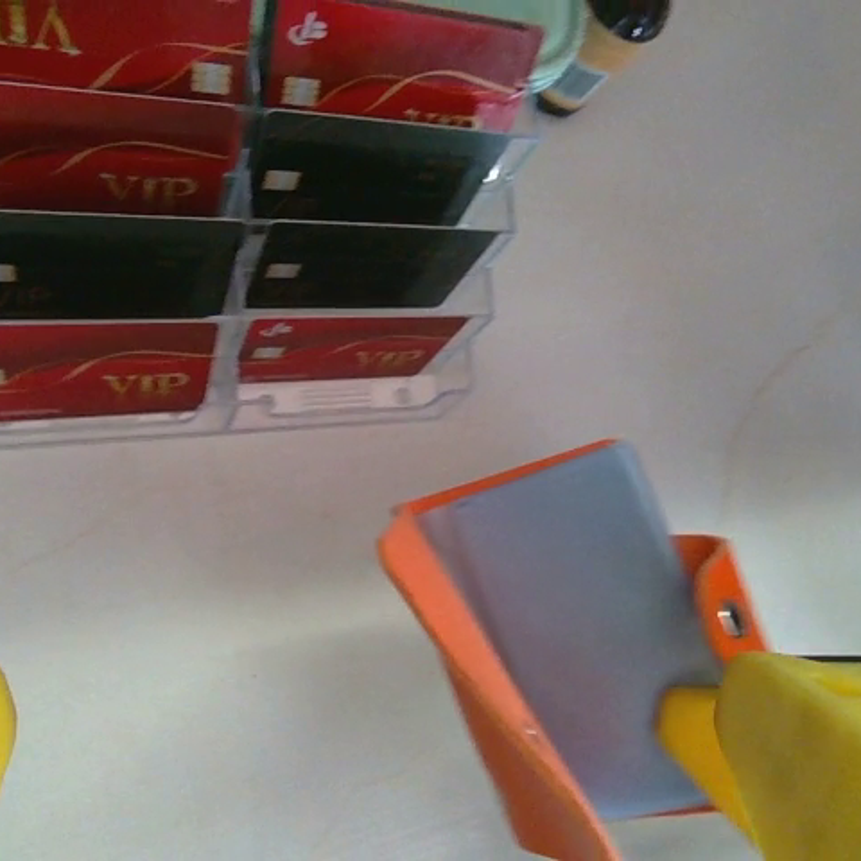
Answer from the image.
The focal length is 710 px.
- Give me the in-plane correction for aiming the gripper at the small brown bottle seen at (605, 36). Reply in plain English.
- Aiming the tool tip at the small brown bottle seen at (605, 36) without moving forward requires 111 millimetres to the right and 95 millimetres up.
- Check whether the orange card holder seen at (565, 628) lies right of the TCP. Reply YES or NO.
- YES
- Does the TCP fall short of the small brown bottle seen at (605, 36) after 200 millimetres along its heading? Reply YES or NO.
- YES
- How far does the hand have to reach forward to get level with the orange card holder seen at (565, 628)? Reply in plain English.
- Measured along the approach axis, the fingertips are short of the orange card holder seen at (565, 628) by 80 millimetres.
